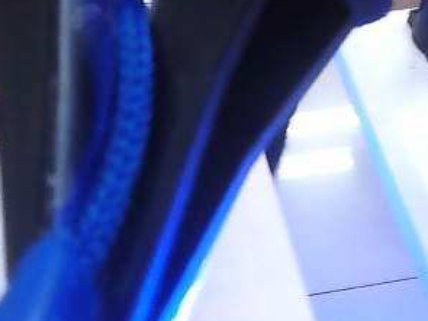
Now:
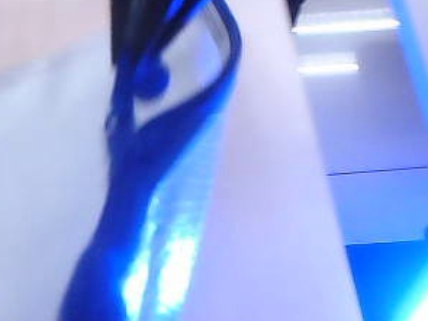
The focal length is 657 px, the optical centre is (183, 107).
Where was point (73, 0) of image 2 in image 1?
hidden
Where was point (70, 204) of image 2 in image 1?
out of view
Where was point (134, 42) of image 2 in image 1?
moved
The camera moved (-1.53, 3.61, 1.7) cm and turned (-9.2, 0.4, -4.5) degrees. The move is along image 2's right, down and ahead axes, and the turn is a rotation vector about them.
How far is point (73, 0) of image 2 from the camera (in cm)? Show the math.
Same point in image 1: hidden, so can't triangulate
Estimated depth ≈ 42.5 cm
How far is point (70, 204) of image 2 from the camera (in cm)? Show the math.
Same point in image 1: out of view, so can't triangulate
Estimated depth ≈ 35.2 cm
